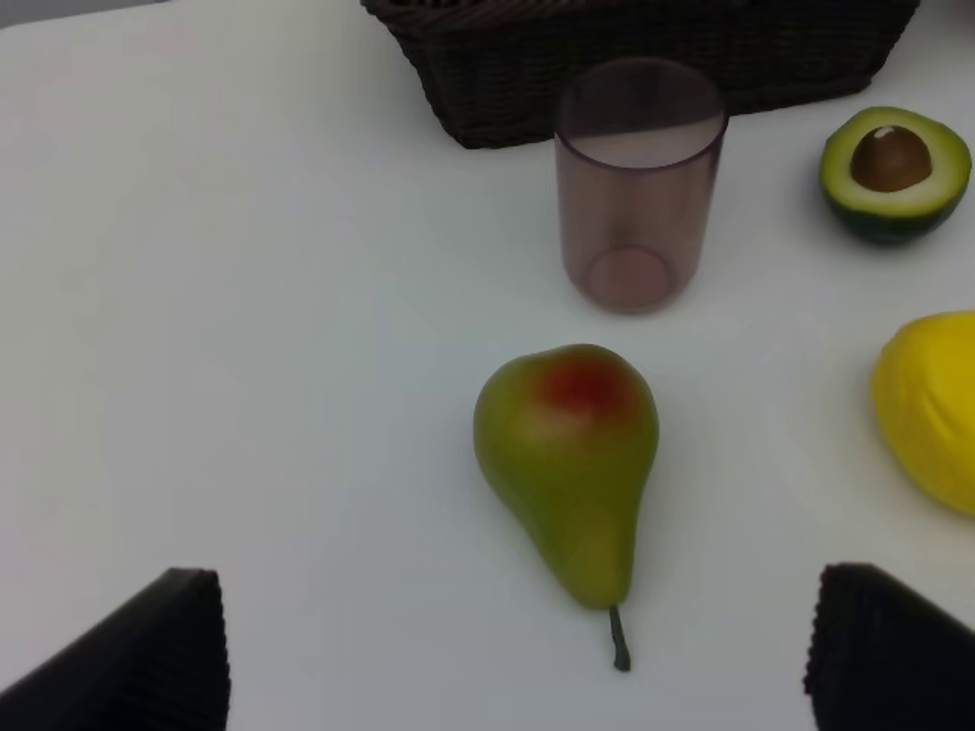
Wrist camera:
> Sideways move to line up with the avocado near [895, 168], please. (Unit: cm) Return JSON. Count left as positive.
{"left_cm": -17.6}
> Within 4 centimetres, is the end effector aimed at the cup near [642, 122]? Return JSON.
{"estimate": false}
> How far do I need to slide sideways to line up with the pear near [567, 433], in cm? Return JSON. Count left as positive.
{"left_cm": -2.3}
